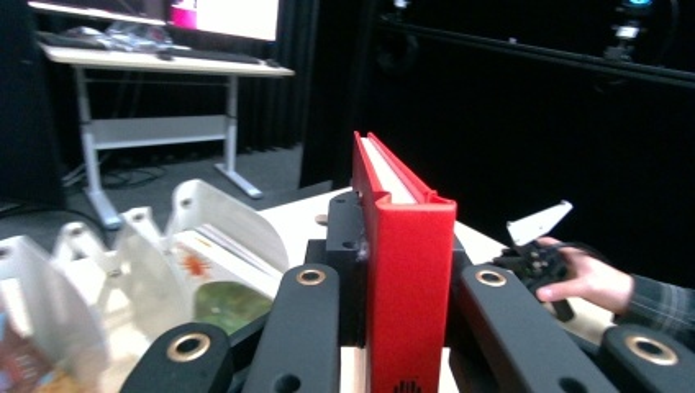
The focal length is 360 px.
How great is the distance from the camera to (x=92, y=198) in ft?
5.989

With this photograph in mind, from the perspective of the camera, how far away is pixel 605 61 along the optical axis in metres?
1.148

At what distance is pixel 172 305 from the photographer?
0.304 meters

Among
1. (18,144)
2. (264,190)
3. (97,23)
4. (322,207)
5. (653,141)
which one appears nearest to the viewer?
(322,207)

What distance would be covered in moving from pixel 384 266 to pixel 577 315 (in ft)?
2.013

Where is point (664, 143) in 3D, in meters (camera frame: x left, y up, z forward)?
(-0.969, 0.164, 1.079)

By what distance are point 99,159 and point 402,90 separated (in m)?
1.819

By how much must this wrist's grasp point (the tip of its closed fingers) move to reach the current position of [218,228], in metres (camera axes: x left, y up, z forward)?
(0.136, -0.024, 0.235)

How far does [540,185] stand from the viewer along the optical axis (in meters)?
1.375

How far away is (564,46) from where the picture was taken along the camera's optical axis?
1.276 m

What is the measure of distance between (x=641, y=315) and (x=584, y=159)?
0.977 metres

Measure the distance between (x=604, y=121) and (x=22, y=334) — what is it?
148.5 cm

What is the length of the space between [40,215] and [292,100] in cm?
179.6

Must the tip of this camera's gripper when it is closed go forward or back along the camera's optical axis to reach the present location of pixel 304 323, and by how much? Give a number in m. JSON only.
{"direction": "back", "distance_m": 0.055}

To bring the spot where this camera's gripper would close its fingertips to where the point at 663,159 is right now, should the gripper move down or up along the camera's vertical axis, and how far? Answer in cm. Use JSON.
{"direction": "up", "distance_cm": 12.2}

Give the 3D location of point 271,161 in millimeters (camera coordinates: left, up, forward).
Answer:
(580, 270, 2709)

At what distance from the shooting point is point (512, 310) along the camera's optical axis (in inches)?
2.44

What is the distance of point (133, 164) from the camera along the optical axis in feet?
7.552

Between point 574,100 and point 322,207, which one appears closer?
point 322,207

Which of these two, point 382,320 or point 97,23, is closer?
point 382,320

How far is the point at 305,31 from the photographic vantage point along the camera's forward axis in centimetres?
270.2

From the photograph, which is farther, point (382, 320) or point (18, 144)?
point (18, 144)

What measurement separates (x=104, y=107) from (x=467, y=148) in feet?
6.451

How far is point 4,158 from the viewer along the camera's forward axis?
1.434m

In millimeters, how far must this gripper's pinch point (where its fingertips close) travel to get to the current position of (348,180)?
1950

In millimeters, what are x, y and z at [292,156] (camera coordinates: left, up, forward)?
(444, 327, 2881)

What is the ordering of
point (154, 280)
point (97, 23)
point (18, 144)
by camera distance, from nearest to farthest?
point (154, 280) → point (18, 144) → point (97, 23)
